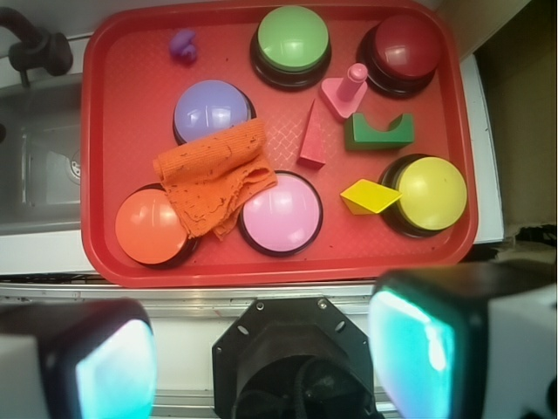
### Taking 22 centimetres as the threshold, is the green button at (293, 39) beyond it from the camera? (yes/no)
Yes

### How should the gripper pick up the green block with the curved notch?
Grip its flat sides gently

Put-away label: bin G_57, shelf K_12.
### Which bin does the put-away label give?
The label gives bin G_57.

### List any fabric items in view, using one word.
Cloth

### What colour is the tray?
The tray is red.

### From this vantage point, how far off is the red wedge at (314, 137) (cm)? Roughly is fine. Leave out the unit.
28

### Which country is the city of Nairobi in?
Kenya

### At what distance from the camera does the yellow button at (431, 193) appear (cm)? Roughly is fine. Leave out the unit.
26

